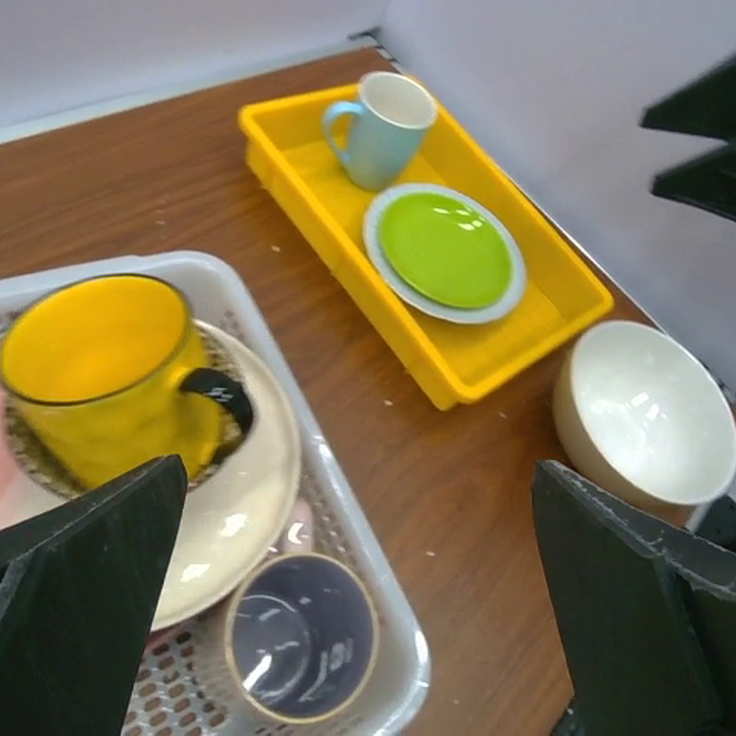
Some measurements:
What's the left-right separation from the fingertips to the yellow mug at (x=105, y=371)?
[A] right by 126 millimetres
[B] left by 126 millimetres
[B] left by 126 millimetres
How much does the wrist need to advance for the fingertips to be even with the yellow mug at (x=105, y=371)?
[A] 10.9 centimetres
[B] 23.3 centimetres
[A] 10.9 centimetres
